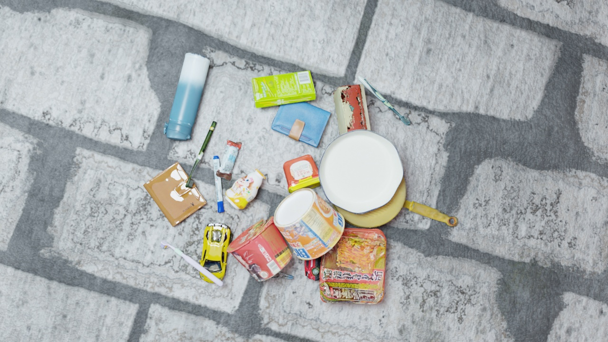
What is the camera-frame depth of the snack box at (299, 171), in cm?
110.5
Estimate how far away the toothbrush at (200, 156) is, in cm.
110.5
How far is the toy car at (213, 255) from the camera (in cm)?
109.3
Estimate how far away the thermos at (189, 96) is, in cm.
109.8
